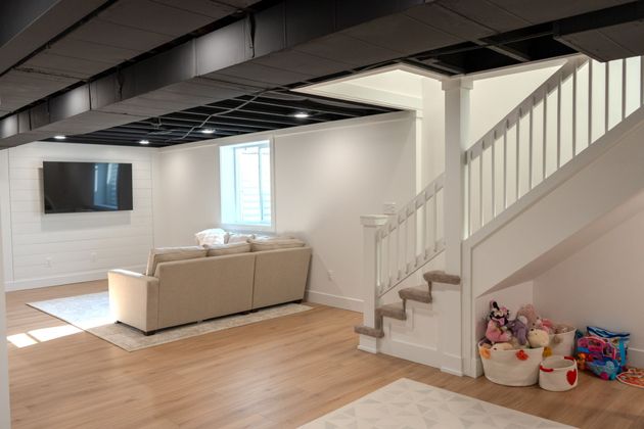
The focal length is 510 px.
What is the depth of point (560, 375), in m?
3.627
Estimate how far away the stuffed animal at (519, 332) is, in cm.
389.5
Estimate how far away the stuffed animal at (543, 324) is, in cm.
418.8
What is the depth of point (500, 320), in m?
3.885
